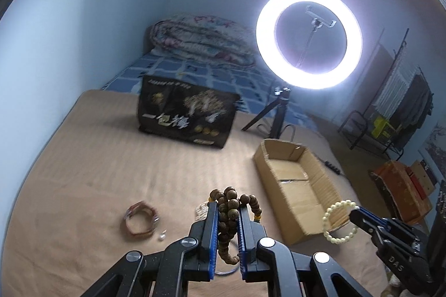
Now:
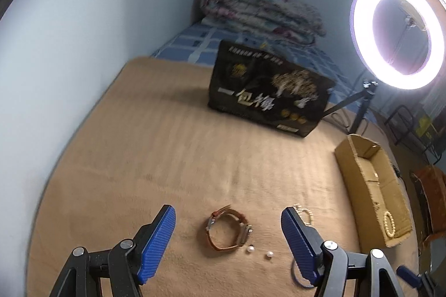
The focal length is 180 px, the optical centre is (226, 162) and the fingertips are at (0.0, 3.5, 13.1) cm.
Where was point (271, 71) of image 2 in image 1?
[182, 95]
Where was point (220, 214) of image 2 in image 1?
[136, 207]
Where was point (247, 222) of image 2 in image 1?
[158, 215]
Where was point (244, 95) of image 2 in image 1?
[163, 117]
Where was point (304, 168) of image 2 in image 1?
[217, 173]
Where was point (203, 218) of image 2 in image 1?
[125, 212]
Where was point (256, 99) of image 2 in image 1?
[173, 120]
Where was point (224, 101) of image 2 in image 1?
[149, 124]
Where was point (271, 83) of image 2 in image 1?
[184, 105]
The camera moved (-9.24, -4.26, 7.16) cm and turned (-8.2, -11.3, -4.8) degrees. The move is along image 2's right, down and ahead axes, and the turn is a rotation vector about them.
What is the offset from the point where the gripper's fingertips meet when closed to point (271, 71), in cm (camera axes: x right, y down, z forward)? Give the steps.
Match in image 1: (182, 95)
Lens distortion: too large to triangulate
Depth by eye ~ 29.0 cm
Right of the camera ~ 8.1 cm
Down from the camera ~ -16.5 cm
Offset = (right, down, depth) - fingertips = (8.1, -16.5, 29.0) - (0.0, 3.5, 13.1) = (8.1, -20.0, 15.9) cm
Would closing now pinch that exact spot? no
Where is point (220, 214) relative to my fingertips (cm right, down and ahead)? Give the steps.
Match in image 1: (136, 207)
Lens distortion: too large to triangulate
Depth by eye ~ 22.9 cm
Right of the camera ~ -0.8 cm
Down from the camera ~ 6.8 cm
Offset = (right, down, depth) - fingertips = (-0.8, 6.8, 22.9) - (0.0, 3.5, 13.1) = (-0.8, 3.3, 9.8) cm
Would closing now pinch that exact spot? no
